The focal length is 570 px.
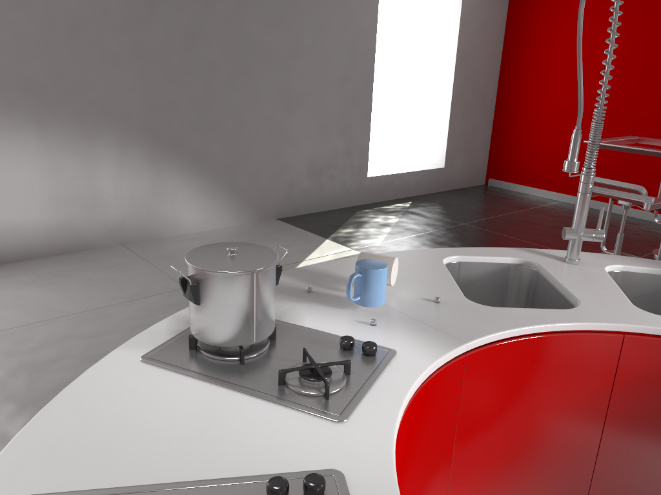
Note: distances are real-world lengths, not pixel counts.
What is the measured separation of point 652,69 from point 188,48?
464 centimetres

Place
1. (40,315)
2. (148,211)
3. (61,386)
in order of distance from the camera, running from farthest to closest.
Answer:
(148,211) → (40,315) → (61,386)

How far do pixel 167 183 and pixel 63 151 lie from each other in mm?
838

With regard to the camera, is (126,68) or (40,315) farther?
(126,68)

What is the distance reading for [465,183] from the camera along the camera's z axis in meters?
7.36

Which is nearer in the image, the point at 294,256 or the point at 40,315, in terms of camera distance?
the point at 40,315

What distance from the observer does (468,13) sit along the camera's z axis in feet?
21.4

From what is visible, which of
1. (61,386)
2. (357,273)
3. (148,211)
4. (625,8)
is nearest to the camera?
(357,273)

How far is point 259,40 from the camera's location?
16.1 feet

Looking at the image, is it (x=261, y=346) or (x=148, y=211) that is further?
(x=148, y=211)

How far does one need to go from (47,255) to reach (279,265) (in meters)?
3.60

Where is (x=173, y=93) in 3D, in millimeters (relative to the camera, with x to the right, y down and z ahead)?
(-1242, -1222, 4524)

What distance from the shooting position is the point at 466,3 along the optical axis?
647 centimetres

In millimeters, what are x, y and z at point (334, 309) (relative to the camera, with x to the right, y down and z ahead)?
(9, 155, 1438)

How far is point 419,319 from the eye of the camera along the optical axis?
1402 mm

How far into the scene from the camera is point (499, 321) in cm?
141

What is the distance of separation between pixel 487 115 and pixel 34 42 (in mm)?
5266

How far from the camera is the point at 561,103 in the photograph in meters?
6.65

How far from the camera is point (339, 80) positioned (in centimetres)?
558

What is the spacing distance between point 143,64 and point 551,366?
12.7 ft

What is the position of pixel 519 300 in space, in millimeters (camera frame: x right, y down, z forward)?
(635, 179, 1919)

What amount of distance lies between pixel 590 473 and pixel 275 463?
1.09m

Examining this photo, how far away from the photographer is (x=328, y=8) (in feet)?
17.3
